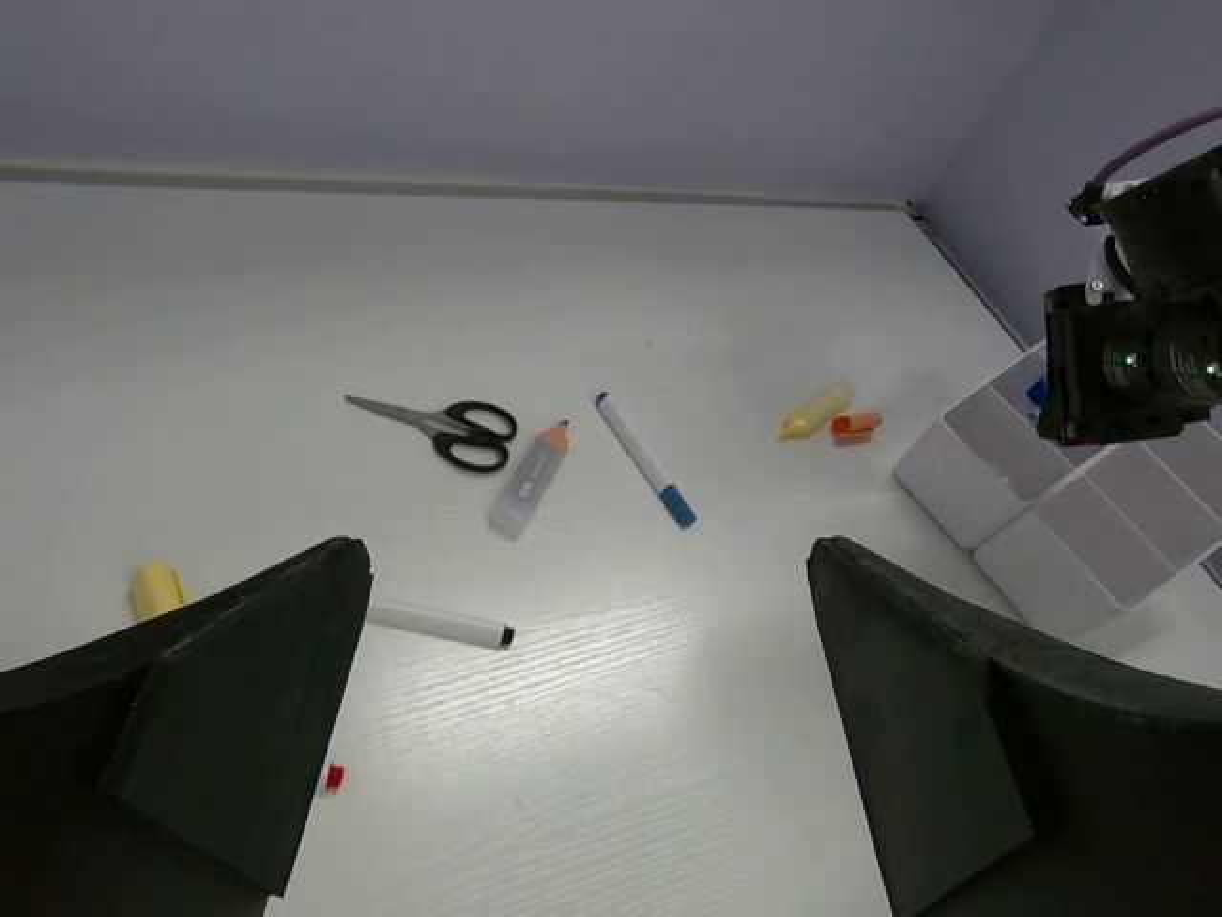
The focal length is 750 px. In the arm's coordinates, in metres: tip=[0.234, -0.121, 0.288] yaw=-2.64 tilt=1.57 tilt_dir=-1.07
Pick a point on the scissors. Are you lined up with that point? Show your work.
Scissors: pixel (443, 425)
Spot straight below the gripper: (437, 854)
Gap right in the image ≈ -0.035 m
Gap up in the image ≈ 0.262 m
Image right, in the arm's axes = (cos(yaw), sin(yaw)) = (cos(-2.64), sin(-2.64)) = (-0.877, -0.481)
Image up, in the arm's axes = (-sin(yaw), cos(yaw)) = (0.481, -0.877)
Move = gap right × image right + gap up × image up = -0.035 × (-0.877, -0.481) + 0.262 × (0.481, -0.877) = (0.157, -0.213) m
New position = tip + move = (0.234, -0.121) + (0.157, -0.213) = (0.391, -0.334) m
Length of the move = √(0.157² + (-0.213)²) = 0.265 m
Lined up (within 0.02 m)? 0.265 ≥ 0.02, so no
